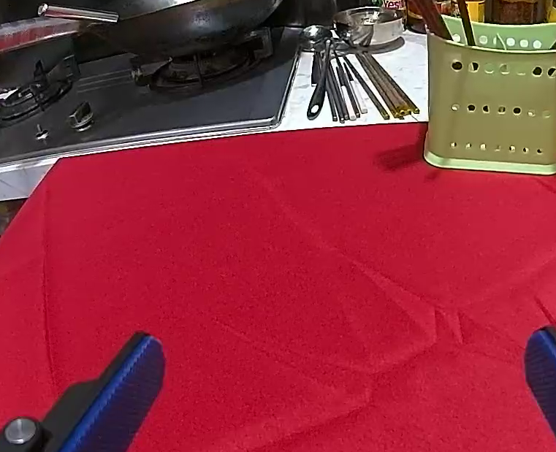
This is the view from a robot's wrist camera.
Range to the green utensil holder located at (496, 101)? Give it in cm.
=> About 35.1 centimeters.
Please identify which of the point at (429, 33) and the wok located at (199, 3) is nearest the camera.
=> The point at (429, 33), by the look of it.
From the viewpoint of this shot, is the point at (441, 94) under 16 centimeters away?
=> no
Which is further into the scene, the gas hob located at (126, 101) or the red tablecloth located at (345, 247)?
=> The gas hob, it's more distant.
